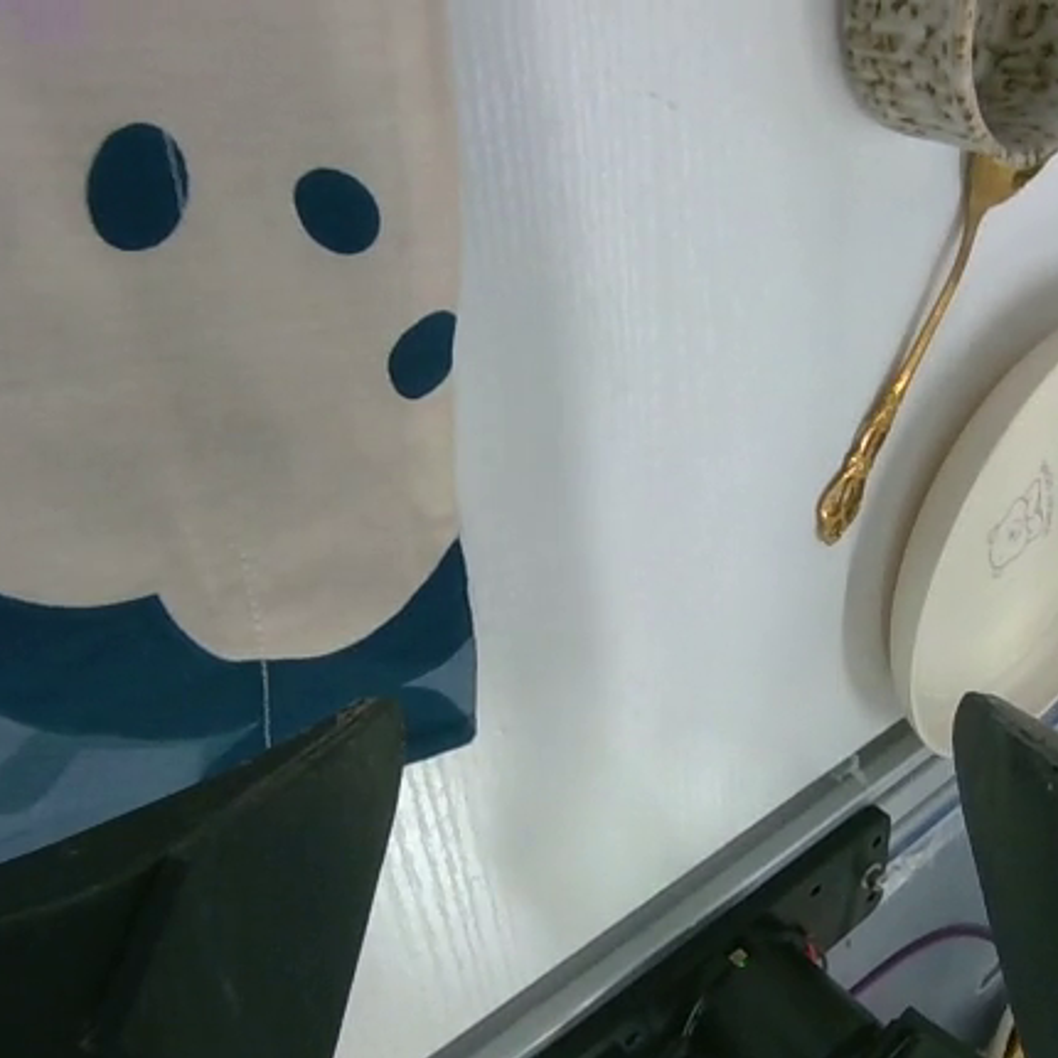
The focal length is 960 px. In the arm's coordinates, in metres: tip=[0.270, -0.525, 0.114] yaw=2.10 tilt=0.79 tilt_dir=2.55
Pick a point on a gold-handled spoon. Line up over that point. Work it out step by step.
Gold-handled spoon: pixel (995, 183)
Spot straight below the gripper: (397, 521)
Error right in the picture ≈ 0.200 m
Error up in the picture ≈ 0.046 m
Picture right, in the arm's axes = (cos(yaw), sin(yaw)) = (cos(2.10), sin(2.10)) = (-0.505, 0.863)
Picture up, in the arm's axes = (-sin(yaw), cos(yaw)) = (-0.863, -0.505)
Move = error right × picture right + error up × picture up = 0.200 × (-0.505, 0.863) + 0.046 × (-0.863, -0.505) = (-0.141, 0.149) m
Target = tip + move = (0.270, -0.525) + (-0.141, 0.149) = (0.129, -0.376) m
Length of the move = √((-0.141)² + 0.149²) = 0.205 m
Lined up before the move (within 0.02 m)? 0.205 ≥ 0.02, so no
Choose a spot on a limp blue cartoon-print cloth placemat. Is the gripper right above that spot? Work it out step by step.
Limp blue cartoon-print cloth placemat: pixel (166, 220)
Spot straight below the gripper: (397, 521)
Error right in the picture ≈ -0.031 m
Error up in the picture ≈ 0.067 m
Picture right, in the arm's axes = (cos(yaw), sin(yaw)) = (cos(2.10), sin(2.10)) = (-0.505, 0.863)
Picture up, in the arm's axes = (-sin(yaw), cos(yaw)) = (-0.863, -0.505)
Move = error right × picture right + error up × picture up = -0.031 × (-0.505, 0.863) + 0.067 × (-0.863, -0.505) = (-0.042, -0.061) m
Target = tip + move = (0.270, -0.525) + (-0.042, -0.061) = (0.228, -0.586) m
Length of the move = √((-0.042)² + (-0.061)²) = 0.074 m
Lined up (within 0.02 m)? 0.074 ≥ 0.02, so no
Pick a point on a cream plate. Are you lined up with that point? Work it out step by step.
Cream plate: pixel (1051, 505)
Spot straight below the gripper: (397, 521)
Error right in the picture ≈ 0.287 m
Error up in the picture ≈ -0.093 m
Picture right, in the arm's axes = (cos(yaw), sin(yaw)) = (cos(2.10), sin(2.10)) = (-0.505, 0.863)
Picture up, in the arm's axes = (-sin(yaw), cos(yaw)) = (-0.863, -0.505)
Move = error right × picture right + error up × picture up = 0.287 × (-0.505, 0.863) + (-0.093) × (-0.863, -0.505) = (-0.065, 0.295) m
Target = tip + move = (0.270, -0.525) + (-0.065, 0.295) = (0.205, -0.230) m
Length of the move = √((-0.065)² + 0.295²) = 0.302 m
Lined up (within 0.02 m)? 0.302 ≥ 0.02, so no
